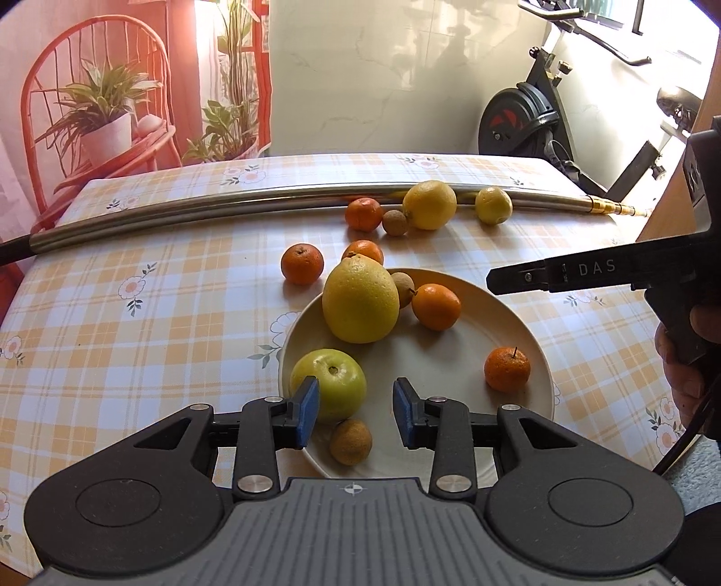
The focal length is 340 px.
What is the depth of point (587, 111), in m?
0.97
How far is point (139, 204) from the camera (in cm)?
38.4
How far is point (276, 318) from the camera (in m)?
0.28
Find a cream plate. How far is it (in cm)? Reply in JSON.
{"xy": [444, 363], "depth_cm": 25.4}
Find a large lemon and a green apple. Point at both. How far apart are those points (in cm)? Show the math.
Large lemon: pixel (361, 304), depth ≈ 22.6 cm
Green apple: pixel (341, 379), depth ≈ 19.3 cm
Gap across the image ≈ 4.6 cm
Depth gap = 22.6 − 19.3 = 3.3 cm
Total distance = √(gap across the image² + depth gap²) = √(4.6² + 3.3²) = 5.7 cm
